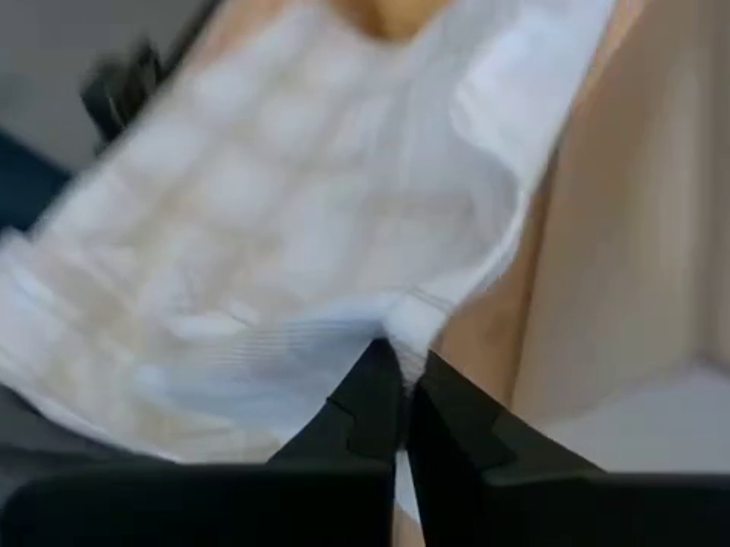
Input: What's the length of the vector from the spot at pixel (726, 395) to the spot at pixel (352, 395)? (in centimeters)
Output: roughly 15.2 centimeters
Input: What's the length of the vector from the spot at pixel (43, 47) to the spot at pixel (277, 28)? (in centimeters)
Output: roughly 153.1 centimeters
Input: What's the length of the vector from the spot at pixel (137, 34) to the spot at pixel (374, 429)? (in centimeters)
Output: roughly 192.4 centimeters
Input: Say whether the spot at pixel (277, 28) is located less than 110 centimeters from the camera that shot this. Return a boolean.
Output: True
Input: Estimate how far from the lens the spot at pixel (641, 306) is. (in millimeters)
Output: It's about 202 millimeters away.
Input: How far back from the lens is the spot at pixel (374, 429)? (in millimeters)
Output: Close to 66 millimeters.
